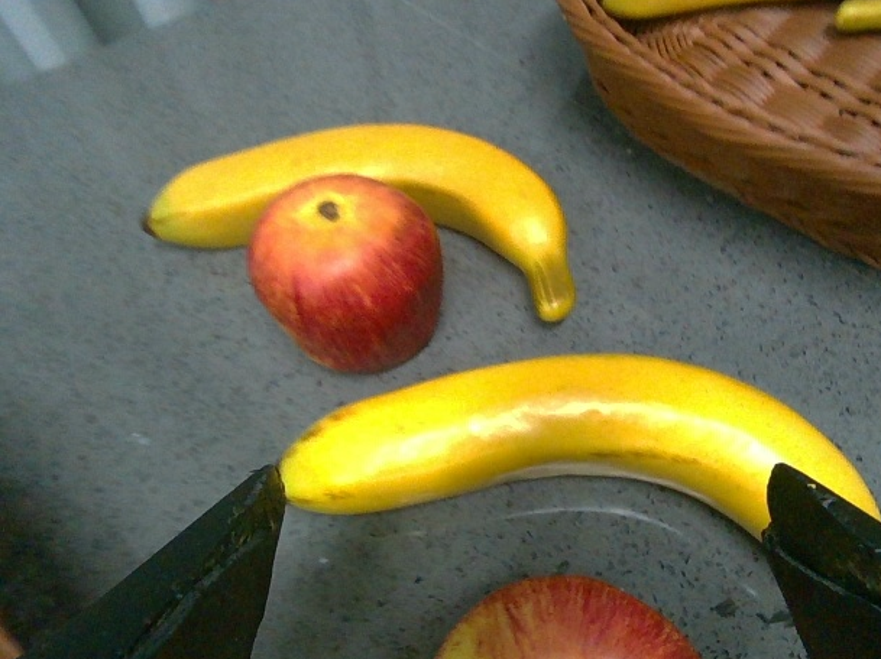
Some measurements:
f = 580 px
Which half of a non-mirrored copy of this photo contains the table banana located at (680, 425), right or left? right
Which direction in the picture, right or left, would the apple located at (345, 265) travel if it were pushed directly away from the gripper? left
Which appears later when sweeping across the photo from left to right, the apple or the table banana? the table banana
